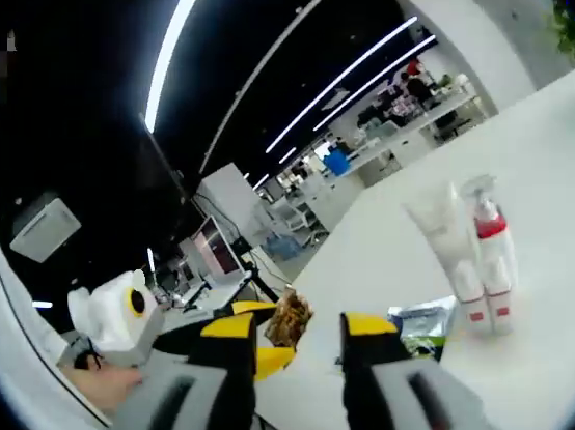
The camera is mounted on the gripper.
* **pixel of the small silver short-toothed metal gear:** No small silver short-toothed metal gear in this image.
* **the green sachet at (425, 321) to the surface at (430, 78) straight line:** 6.1 m.
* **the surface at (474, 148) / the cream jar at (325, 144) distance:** No cream jar visible.
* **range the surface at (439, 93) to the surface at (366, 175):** 1.9 m.
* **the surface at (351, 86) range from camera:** 5.0 m.
